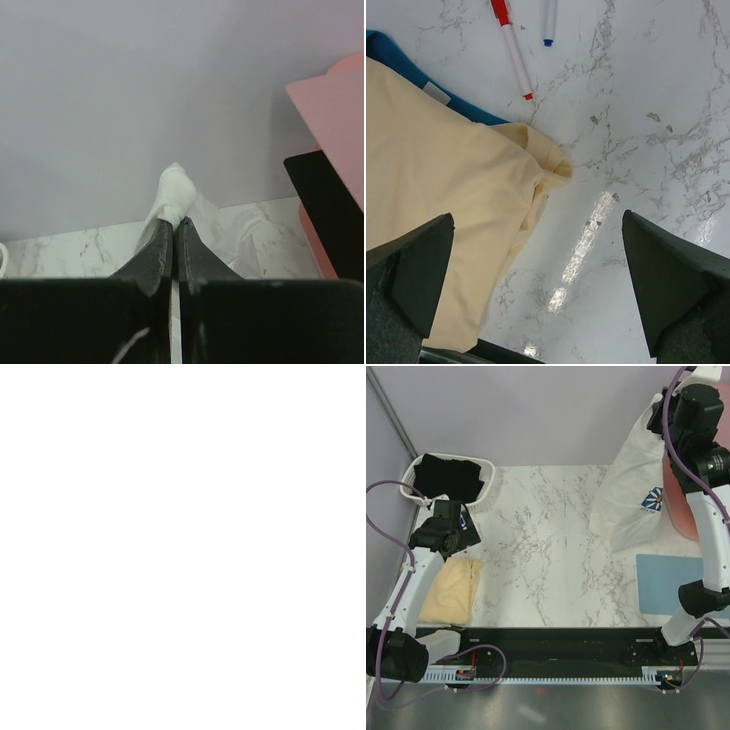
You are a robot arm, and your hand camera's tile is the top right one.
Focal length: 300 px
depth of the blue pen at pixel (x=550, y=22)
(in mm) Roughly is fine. Roughly 280mm.
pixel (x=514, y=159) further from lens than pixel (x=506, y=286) No.
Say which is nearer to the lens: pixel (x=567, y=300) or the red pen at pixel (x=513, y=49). It's the red pen at pixel (x=513, y=49).
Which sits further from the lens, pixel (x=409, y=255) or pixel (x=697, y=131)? Farther: pixel (x=697, y=131)
